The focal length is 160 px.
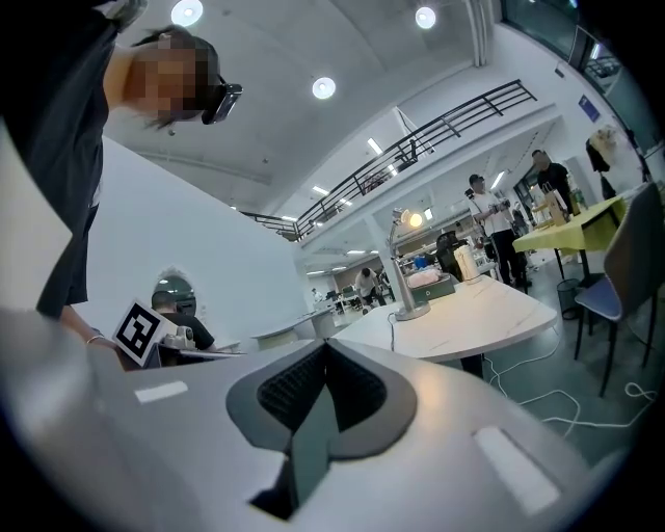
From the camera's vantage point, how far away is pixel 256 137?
12.866 feet

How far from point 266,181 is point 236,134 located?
230.7cm

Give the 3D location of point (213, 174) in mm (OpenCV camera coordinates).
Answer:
(-4103, -3133, 4456)

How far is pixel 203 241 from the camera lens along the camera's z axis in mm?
1601

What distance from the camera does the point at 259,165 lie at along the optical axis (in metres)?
4.979

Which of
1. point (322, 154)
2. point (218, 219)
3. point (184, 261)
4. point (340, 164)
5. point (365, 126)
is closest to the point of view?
point (184, 261)

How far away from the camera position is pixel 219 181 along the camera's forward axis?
191.91 inches

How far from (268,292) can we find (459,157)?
4115 mm

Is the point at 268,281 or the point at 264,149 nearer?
the point at 268,281

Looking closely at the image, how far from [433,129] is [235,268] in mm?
4645

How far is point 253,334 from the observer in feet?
5.602

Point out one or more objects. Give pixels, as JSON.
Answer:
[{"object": "table", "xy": [477, 318]}]

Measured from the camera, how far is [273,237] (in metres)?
2.524

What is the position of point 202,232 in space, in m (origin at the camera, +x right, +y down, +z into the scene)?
(-1.554, -0.361, 1.617)

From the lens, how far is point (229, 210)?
2.009 m

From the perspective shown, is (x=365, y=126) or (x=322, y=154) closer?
(x=365, y=126)

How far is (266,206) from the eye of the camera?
21.146 ft

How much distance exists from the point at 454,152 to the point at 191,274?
4.566 meters
